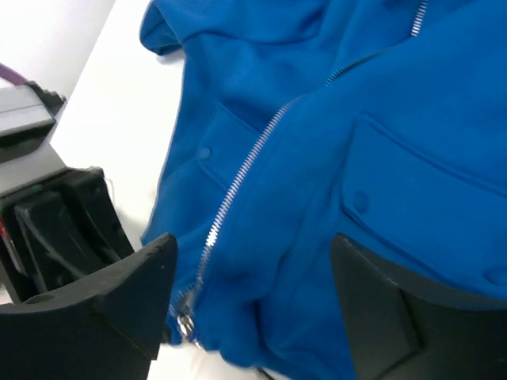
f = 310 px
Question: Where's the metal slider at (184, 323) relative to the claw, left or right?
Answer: left

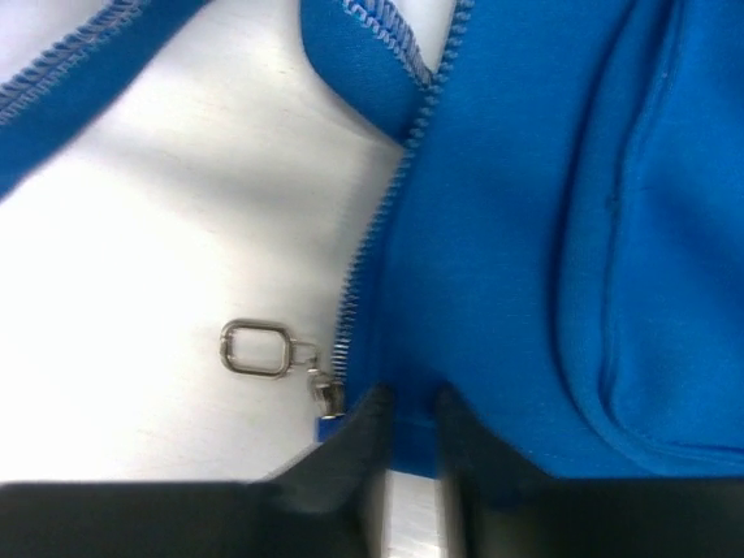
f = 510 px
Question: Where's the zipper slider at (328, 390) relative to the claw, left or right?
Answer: left

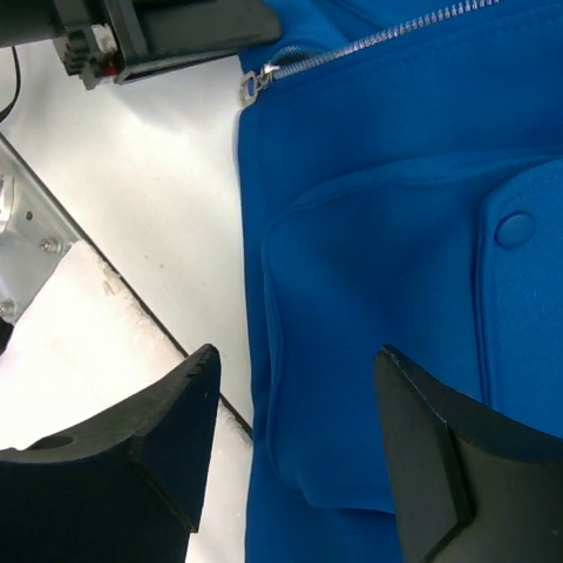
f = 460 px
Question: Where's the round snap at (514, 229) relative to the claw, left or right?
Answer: right

